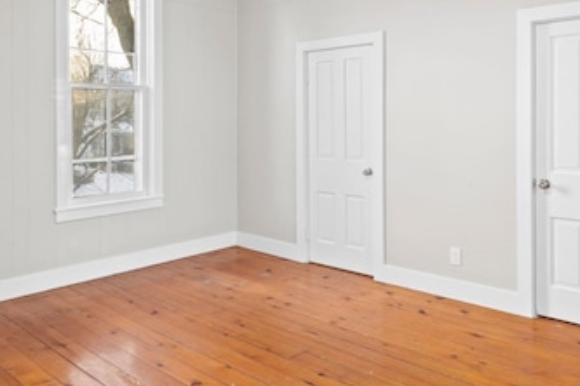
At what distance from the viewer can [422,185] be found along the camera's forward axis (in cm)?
430

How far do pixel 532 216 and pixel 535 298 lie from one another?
580 millimetres

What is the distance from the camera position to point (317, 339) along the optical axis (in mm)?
3496

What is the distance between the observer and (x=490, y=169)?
3889mm

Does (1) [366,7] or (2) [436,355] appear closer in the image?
(2) [436,355]

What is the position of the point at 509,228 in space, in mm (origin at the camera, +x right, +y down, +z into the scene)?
(1588, 244, 3840)

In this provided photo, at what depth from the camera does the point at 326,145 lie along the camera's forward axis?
505 centimetres

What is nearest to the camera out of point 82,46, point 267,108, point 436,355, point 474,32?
point 436,355

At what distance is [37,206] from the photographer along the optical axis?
14.5 feet

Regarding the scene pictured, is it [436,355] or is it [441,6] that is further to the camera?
[441,6]

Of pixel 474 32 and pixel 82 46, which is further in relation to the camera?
pixel 82 46

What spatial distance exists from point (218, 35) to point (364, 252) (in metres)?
2.72

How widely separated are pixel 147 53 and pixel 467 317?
3.64m

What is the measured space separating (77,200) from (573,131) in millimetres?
3976

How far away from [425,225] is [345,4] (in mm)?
2092

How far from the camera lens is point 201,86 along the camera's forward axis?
17.9 feet

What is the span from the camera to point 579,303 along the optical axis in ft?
12.0

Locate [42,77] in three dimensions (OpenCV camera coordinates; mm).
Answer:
(-2016, -959, 4314)

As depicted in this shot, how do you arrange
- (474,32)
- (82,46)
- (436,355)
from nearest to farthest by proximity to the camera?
1. (436,355)
2. (474,32)
3. (82,46)

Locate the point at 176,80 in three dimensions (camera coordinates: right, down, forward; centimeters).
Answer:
(-113, -113, 523)

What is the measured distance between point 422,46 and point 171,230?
9.81ft

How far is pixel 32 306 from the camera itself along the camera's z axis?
13.6ft

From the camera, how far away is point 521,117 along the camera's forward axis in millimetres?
3670
